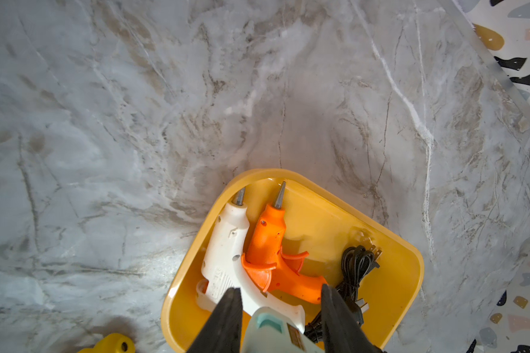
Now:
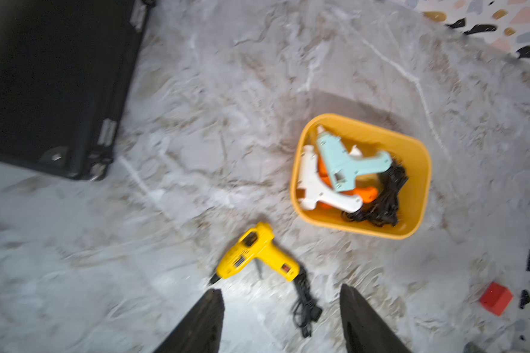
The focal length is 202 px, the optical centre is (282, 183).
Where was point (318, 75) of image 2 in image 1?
[276, 90]
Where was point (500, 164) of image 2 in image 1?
[481, 261]
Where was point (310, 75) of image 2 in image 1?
[258, 86]
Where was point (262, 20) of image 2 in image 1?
out of view
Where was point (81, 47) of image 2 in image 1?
out of view
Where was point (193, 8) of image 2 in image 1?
out of view
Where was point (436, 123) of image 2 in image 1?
[433, 204]
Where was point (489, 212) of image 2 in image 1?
[449, 312]
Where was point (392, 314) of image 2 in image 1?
out of view
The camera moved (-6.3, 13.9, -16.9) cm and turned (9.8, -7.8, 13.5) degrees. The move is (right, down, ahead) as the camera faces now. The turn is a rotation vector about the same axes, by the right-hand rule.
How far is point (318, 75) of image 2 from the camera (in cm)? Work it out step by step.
Match in image 1: (276, 90)
Lens distortion: small, but non-square pixels can throw off triangulation
Depth ≈ 37.2 cm
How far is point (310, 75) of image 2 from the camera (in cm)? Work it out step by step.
Match in image 1: (258, 86)
Lens distortion: small, but non-square pixels can throw off triangulation
Depth ≈ 36.9 cm
